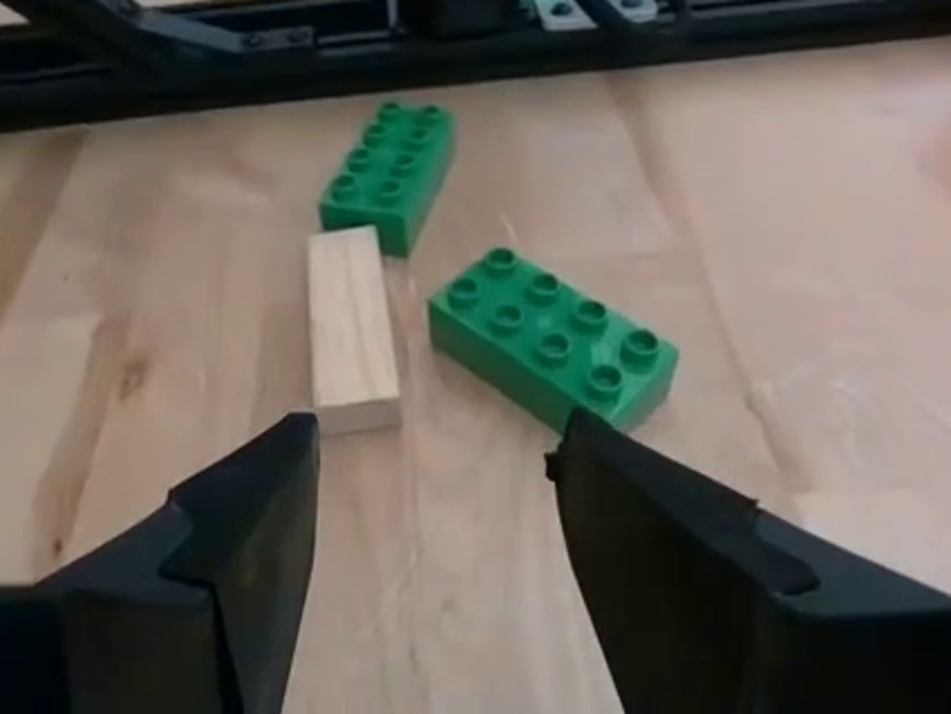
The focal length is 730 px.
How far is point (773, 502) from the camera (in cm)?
17.8
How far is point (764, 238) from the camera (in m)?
0.241
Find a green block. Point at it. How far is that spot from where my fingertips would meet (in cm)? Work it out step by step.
Where the fingertips would meet: at (446, 438), depth ≈ 10.9 cm
Green block: at (540, 341), depth ≈ 19.1 cm
Forward = object depth - fingertip depth = 19.1 - 10.9 = 8.2 cm
Right of the fingertips ≈ 3.3 cm
Down from the fingertips ≈ -1.2 cm
Total distance = √(forward² + right² + down²) = √(8.2² + 3.3² + (-1.2)²) = 8.9 cm
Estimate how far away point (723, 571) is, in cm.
6.4
